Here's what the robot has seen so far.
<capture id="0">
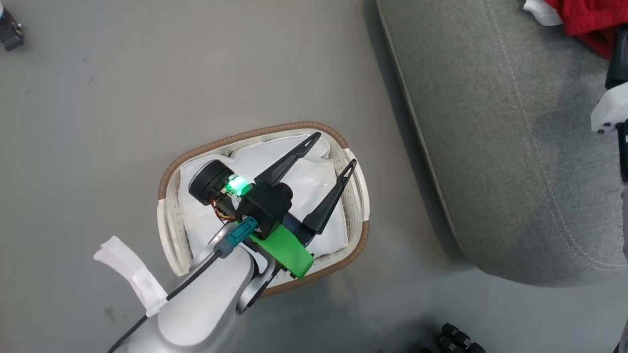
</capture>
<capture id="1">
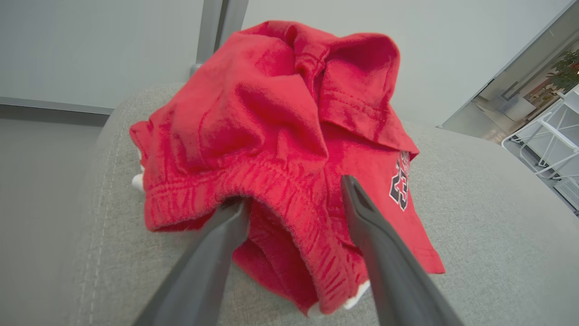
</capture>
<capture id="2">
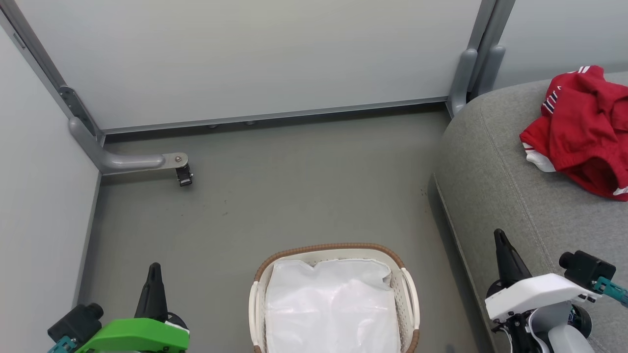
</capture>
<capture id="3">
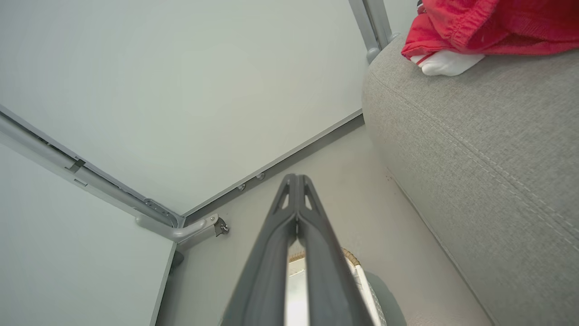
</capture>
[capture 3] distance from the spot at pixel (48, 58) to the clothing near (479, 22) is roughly 36.0in
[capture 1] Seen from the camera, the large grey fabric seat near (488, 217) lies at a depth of 11.1in.
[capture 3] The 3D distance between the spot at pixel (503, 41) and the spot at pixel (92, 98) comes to 36.3in.
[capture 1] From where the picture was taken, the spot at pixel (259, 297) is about 5.4in away.
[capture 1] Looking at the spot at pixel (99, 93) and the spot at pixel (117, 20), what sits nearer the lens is the spot at pixel (117, 20).
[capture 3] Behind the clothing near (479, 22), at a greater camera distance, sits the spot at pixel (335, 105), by 22.8in.
